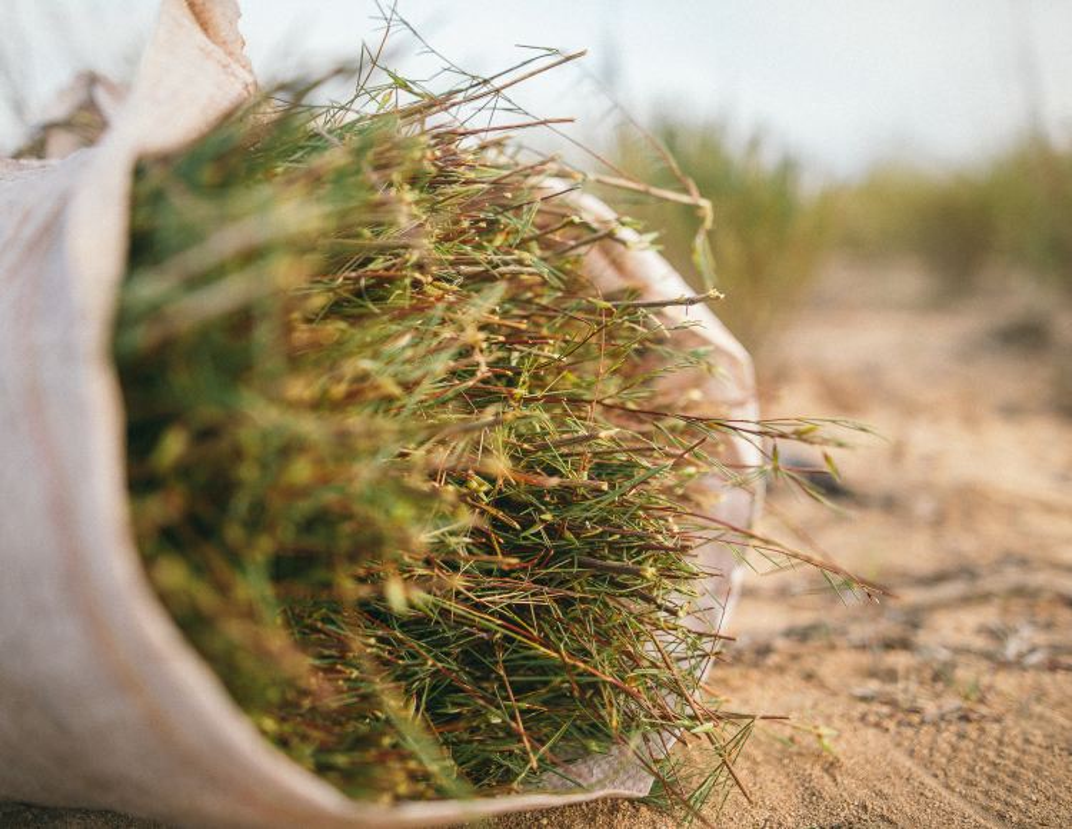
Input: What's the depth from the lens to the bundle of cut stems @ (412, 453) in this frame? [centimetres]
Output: 64.9 cm
